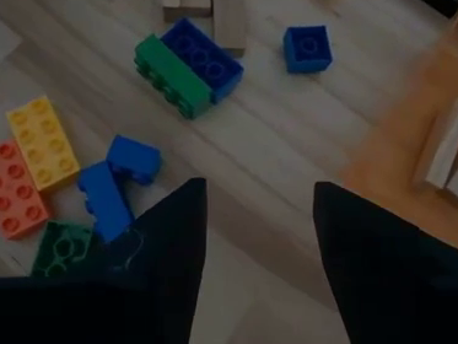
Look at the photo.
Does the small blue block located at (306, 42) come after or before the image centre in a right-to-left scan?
before
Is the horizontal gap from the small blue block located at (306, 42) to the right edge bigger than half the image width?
no
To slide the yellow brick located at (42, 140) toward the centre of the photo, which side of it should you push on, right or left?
left
